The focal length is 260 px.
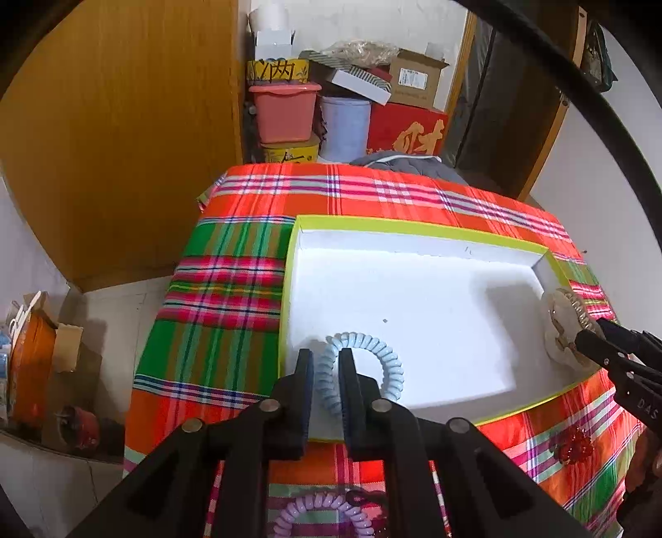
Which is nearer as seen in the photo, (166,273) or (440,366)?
(440,366)

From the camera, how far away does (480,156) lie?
1491 millimetres

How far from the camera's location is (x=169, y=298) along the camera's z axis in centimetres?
16.8

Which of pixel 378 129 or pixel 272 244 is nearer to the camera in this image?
pixel 272 244

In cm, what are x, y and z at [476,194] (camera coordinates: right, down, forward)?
(21.5, -13.7, 30.7)

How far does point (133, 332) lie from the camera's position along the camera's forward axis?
2.106 feet

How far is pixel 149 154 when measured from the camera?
0.424 metres

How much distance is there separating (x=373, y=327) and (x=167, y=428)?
148 millimetres

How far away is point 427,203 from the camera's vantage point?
27.1cm

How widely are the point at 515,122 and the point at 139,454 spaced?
222.5 centimetres

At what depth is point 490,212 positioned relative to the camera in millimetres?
286

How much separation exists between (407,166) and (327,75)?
42.2 centimetres

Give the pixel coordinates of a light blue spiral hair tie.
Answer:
(375, 352)

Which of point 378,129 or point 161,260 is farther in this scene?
point 378,129

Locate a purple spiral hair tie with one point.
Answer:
(323, 515)

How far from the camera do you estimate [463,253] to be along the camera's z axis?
213mm

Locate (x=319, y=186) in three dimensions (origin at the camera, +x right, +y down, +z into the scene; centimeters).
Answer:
(-1.0, -11.4, 26.9)

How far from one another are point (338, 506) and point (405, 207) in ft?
0.898

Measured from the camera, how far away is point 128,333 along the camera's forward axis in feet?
2.081
